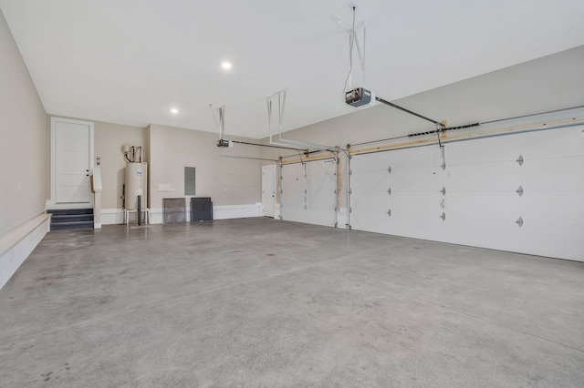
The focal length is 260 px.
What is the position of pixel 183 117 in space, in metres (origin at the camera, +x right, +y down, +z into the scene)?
(-3.30, -2.36, 7.86)

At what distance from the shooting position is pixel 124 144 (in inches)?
340

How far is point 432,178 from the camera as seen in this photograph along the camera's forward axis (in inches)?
229

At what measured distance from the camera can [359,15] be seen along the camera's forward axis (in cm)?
335

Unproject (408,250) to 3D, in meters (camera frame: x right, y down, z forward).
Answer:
(2.23, 1.08, 4.93)

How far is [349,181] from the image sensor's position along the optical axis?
25.1 ft

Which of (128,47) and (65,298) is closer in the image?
(65,298)

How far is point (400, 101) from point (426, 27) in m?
2.91

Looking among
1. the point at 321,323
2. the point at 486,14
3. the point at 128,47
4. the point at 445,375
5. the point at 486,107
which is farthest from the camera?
the point at 486,107

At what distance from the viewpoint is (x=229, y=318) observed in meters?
2.28

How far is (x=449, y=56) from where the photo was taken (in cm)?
436

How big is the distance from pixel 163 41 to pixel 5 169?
2.85 m

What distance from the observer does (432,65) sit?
15.3ft

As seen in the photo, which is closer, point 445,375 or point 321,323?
point 445,375

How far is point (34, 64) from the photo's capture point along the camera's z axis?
183 inches

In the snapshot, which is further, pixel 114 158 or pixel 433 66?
pixel 114 158

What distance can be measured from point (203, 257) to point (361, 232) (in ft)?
14.2

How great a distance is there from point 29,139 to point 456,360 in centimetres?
757

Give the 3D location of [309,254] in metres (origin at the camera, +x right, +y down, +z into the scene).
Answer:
(0.32, 1.08, 4.56)

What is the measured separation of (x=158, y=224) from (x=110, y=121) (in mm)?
3663

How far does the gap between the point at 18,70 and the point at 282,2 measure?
449 centimetres

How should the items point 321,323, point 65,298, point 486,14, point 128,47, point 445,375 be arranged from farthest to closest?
point 128,47, point 486,14, point 65,298, point 321,323, point 445,375

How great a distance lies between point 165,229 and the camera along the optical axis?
24.9ft
